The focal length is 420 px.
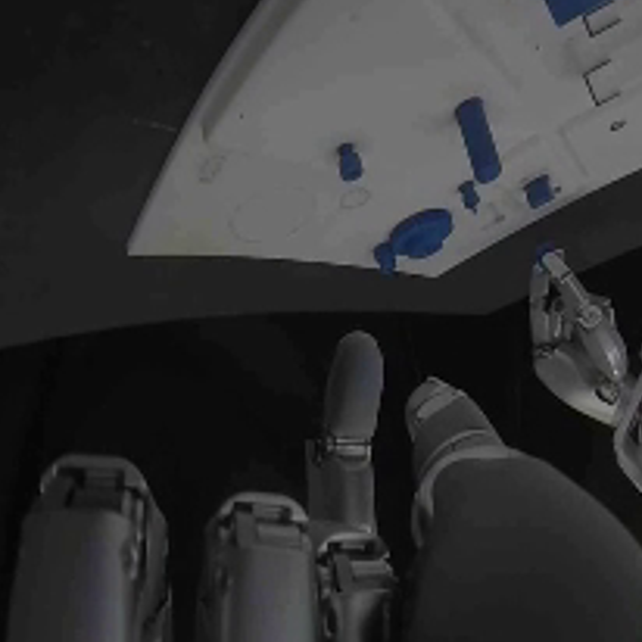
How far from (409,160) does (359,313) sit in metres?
0.357

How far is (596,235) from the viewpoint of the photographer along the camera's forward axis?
0.552 m

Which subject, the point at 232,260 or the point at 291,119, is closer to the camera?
the point at 291,119

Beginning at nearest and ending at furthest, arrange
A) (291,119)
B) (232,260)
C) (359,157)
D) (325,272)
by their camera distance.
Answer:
1. (291,119)
2. (359,157)
3. (232,260)
4. (325,272)

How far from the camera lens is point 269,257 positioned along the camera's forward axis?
36.8cm

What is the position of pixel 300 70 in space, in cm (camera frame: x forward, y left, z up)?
(18.4, 1.1, 9.1)

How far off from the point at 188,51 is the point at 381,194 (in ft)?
0.602

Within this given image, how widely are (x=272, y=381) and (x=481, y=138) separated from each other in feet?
1.052

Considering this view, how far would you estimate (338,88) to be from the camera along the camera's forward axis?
0.201 m

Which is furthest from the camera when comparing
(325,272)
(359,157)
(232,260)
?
(325,272)

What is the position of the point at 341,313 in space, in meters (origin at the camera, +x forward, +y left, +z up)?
(0.578, -0.028, 0.009)

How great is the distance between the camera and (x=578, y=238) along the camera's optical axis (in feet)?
1.814

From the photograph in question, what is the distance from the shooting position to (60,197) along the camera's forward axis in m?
0.223

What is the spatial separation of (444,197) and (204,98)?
225 mm

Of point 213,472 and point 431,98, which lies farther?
point 213,472

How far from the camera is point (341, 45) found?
17.7cm

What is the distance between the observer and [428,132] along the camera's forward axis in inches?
9.68

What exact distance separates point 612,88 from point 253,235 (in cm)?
25.8

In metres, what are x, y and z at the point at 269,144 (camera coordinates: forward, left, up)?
(0.223, 0.028, 0.075)

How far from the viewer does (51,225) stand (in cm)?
23.7

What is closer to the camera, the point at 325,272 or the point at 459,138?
the point at 459,138

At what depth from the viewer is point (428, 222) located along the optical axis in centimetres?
37.0

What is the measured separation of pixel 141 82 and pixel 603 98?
0.831 ft
